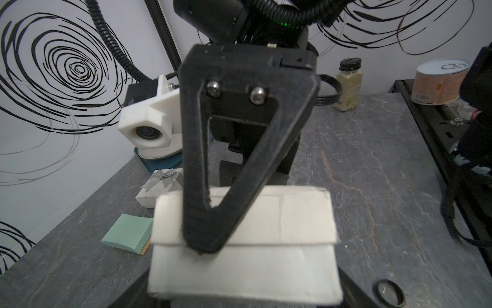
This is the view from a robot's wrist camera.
### gap between jaw tips and the white taped cardboard box at (275, 262)? Use a full sentence.
The white taped cardboard box at (275, 262) is located 36 millimeters from the end effector's fingertips.

